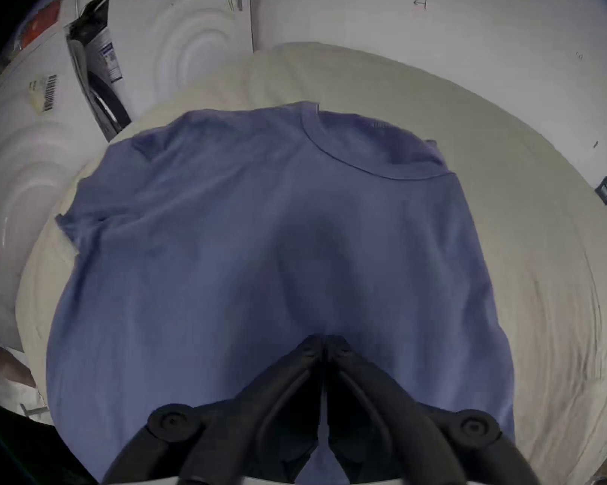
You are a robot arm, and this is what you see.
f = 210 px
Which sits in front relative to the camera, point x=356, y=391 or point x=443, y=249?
Point x=356, y=391 is closer.
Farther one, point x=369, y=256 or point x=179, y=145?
Point x=179, y=145 is deeper.
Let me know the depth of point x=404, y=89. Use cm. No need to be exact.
Its depth is about 31 cm.
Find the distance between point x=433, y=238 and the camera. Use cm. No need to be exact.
Approximately 13 cm.
